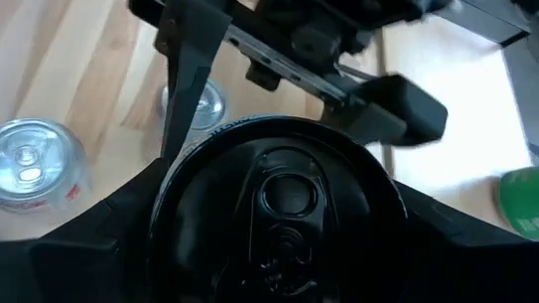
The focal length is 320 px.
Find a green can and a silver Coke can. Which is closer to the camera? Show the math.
Green can: pixel (528, 184), depth: about 27.9 cm
Silver Coke can: pixel (32, 163), depth: about 20.5 cm
Compare the depths: 20.5 < 27.9
Closer to the camera: silver Coke can
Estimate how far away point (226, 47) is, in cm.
44.7
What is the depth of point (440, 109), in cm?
17.5
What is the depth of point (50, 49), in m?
0.359
